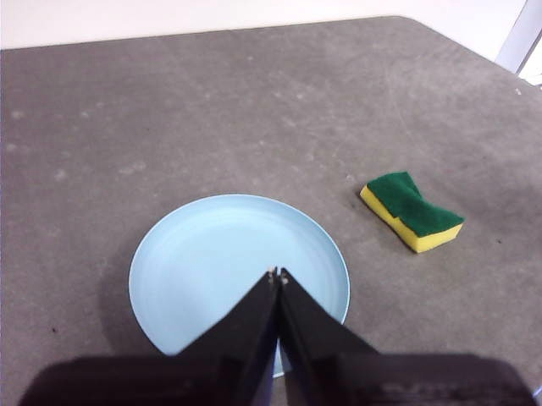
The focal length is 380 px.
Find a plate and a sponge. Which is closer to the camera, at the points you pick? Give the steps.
Plate: pixel (201, 257), depth ≈ 39.1 cm
Sponge: pixel (426, 226), depth ≈ 44.2 cm
Comparison: 39.1 < 44.2
Closer to the camera: plate
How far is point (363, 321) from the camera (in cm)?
37.4
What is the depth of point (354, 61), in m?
0.82
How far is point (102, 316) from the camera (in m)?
0.34
